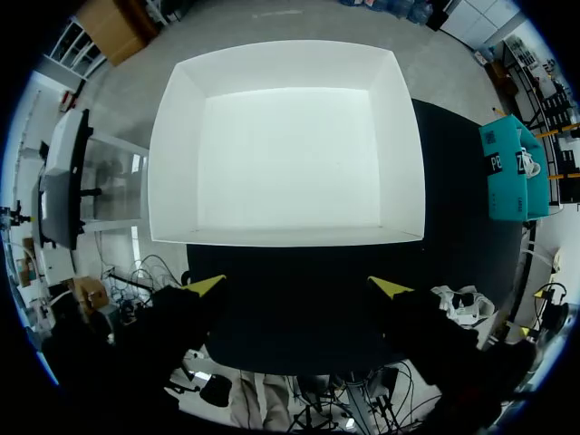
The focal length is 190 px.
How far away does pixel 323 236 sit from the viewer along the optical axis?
0.270 meters

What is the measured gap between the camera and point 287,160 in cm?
34.9

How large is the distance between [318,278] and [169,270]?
133.5cm

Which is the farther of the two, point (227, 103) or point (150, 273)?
point (150, 273)

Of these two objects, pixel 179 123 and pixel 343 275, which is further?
pixel 343 275

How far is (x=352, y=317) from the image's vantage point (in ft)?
1.176

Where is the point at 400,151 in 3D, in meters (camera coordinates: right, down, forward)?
(0.169, -0.099, 0.261)

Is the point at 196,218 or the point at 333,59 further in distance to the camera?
the point at 196,218

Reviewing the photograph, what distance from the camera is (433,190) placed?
347 millimetres

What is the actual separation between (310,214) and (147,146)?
1.694 meters

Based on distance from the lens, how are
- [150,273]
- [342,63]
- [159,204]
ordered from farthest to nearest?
[150,273], [342,63], [159,204]

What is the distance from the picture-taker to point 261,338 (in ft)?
1.197

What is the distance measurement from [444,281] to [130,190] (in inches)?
79.20

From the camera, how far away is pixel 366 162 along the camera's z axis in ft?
1.135

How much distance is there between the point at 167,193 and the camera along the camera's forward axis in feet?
0.846

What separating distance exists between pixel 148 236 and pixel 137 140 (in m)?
0.915

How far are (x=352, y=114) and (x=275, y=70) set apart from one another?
0.591 ft

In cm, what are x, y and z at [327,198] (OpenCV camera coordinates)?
(6.2, -2.7, 35.0)

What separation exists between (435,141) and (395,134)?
19.2cm

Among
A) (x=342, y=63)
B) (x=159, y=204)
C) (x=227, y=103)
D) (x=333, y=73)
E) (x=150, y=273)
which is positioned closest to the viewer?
(x=159, y=204)

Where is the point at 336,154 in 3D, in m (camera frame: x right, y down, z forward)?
(0.081, -0.113, 0.347)

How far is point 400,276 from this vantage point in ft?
1.160

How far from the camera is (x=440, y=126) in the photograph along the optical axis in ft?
1.119
